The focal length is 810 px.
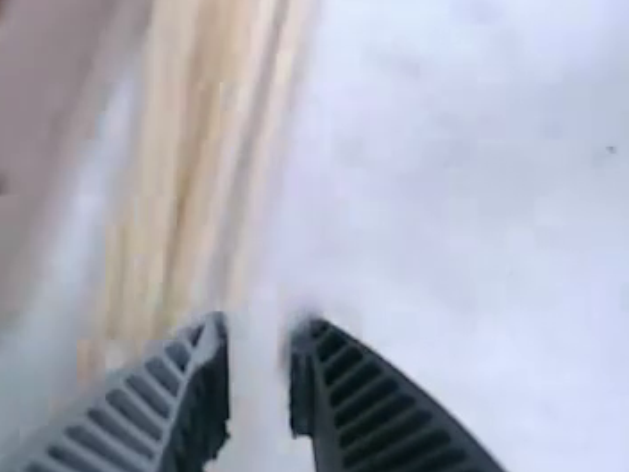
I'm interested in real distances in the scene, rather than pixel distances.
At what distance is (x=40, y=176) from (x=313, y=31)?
74mm

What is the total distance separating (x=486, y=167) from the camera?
0.632 ft

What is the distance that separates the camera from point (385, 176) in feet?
0.642

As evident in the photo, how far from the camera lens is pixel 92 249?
208 mm

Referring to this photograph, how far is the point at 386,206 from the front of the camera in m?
0.197

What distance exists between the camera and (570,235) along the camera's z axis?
0.646 feet

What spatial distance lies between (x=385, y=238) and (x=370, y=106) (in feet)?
0.106

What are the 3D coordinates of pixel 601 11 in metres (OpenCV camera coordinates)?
(0.063, -0.049, 0.181)

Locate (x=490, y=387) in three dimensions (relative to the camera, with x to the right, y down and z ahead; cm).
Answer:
(4.3, 3.7, 20.7)

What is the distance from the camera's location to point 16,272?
0.674 feet

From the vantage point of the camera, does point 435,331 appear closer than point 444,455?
No

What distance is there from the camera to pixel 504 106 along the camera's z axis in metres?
0.188

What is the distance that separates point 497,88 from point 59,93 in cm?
10.0

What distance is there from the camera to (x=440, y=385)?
0.207 meters

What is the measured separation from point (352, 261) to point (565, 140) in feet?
0.186

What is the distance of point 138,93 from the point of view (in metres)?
0.182

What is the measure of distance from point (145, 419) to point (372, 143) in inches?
4.12

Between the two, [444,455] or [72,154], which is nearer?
[444,455]

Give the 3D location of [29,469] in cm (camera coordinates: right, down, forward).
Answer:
(-3.3, 2.7, 9.5)

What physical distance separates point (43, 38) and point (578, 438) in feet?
0.513

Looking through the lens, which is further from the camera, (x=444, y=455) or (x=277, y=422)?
(x=277, y=422)
